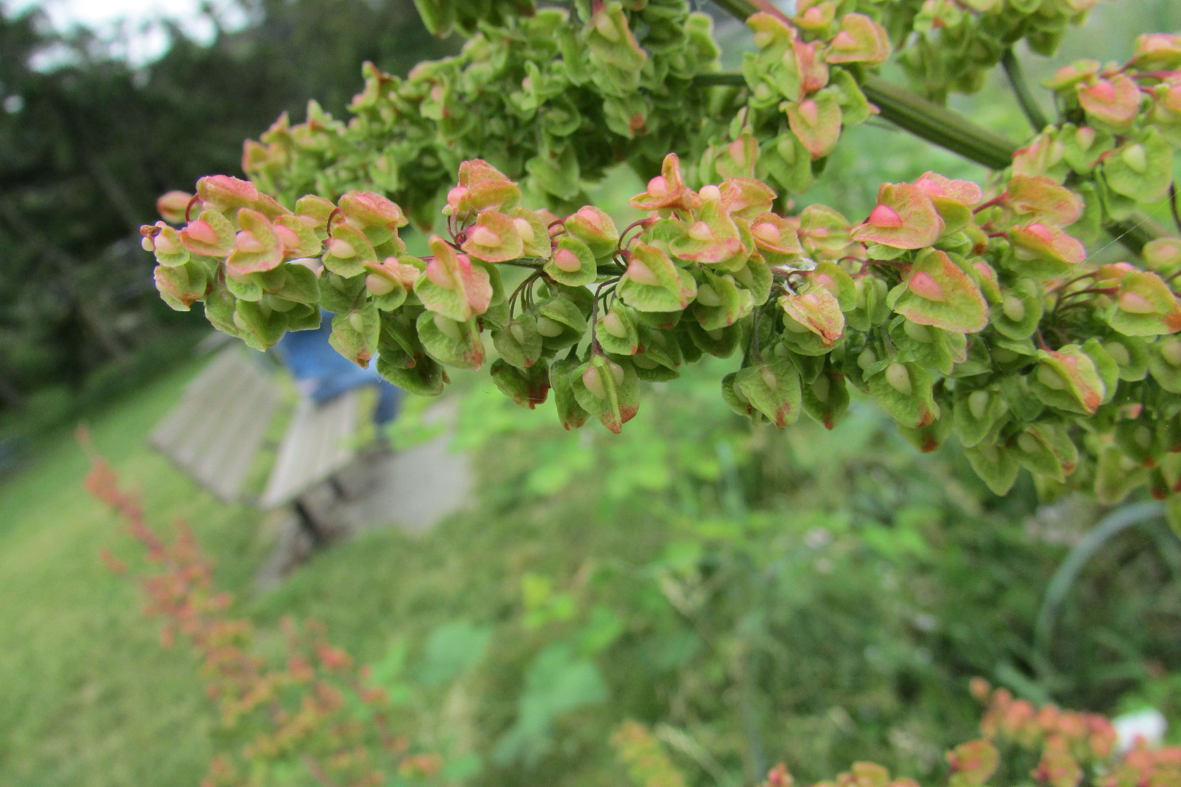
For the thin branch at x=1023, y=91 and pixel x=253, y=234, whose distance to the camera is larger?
It would be the thin branch at x=1023, y=91.
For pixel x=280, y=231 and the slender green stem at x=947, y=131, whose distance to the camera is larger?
It would be the slender green stem at x=947, y=131.
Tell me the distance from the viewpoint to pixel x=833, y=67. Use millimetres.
Close to 94 millimetres.
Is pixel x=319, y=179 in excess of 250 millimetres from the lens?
No
